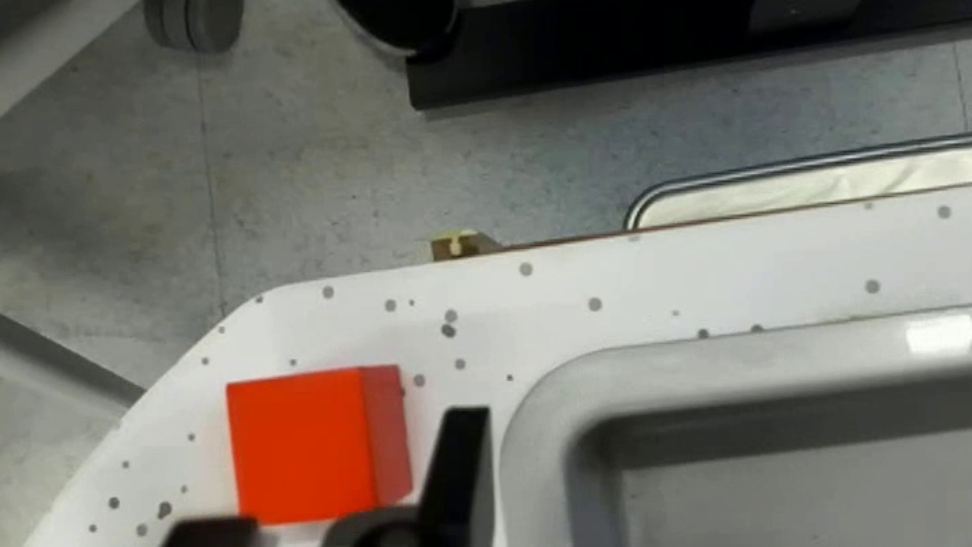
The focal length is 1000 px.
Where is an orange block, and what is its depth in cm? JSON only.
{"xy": [317, 423], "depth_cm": 20.8}
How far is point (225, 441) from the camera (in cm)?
23.2
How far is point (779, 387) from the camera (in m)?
0.221
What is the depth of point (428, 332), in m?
0.229
